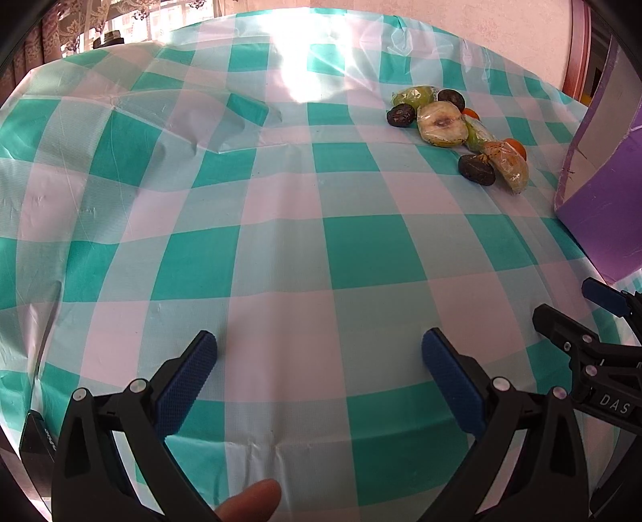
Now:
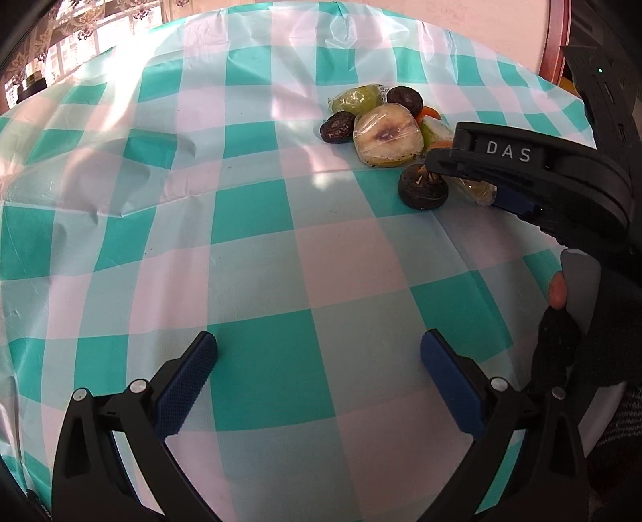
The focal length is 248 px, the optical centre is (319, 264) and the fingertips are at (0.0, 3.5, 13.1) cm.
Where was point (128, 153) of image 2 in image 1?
[230, 104]
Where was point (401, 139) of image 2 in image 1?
[453, 127]
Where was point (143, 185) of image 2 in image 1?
[238, 133]
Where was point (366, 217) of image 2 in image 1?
[430, 173]
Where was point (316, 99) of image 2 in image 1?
[379, 93]
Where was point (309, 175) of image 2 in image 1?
[385, 143]
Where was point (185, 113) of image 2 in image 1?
[272, 87]
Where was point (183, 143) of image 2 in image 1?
[272, 109]
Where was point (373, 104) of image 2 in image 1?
[427, 101]
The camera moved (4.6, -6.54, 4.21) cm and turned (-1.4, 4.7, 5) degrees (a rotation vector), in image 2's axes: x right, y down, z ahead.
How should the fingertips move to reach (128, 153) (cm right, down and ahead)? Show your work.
Same point in image 1: (230, 104)
Lens distortion: too large to triangulate
Depth ≈ 15.8 cm
Right of the camera ≈ -17.5 cm
Down from the camera ≈ -10.1 cm
From the fingertips = (right, down, depth) - fingertips = (-17.5, -10.1, 15.8) - (0.0, 3.5, 13.1) = (-17.5, -13.6, 2.7) cm
Between the fingers? no
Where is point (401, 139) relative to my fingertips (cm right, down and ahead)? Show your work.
Same point in image 1: (453, 127)
Lens distortion: too large to triangulate
Depth ≈ 18.4 cm
Right of the camera ≈ 7.0 cm
Down from the camera ≈ -10.7 cm
From the fingertips = (right, down, depth) - fingertips = (7.0, -10.7, 18.4) - (0.0, 3.5, 13.1) = (7.0, -14.2, 5.3) cm
Between the fingers? no
